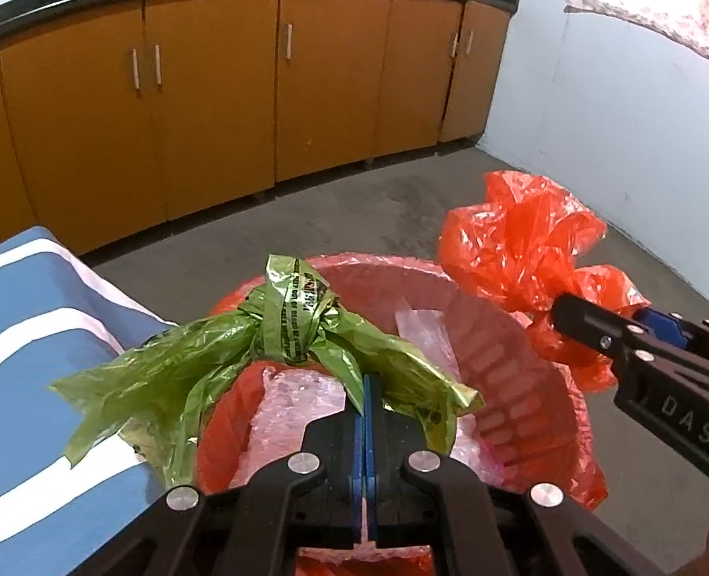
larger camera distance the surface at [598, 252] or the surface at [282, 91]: the surface at [598, 252]
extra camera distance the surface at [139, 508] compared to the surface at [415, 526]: 9.4 centimetres
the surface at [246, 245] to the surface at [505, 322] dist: 93.7 centimetres
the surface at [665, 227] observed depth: 122.5 centimetres
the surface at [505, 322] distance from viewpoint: 30.2 centimetres
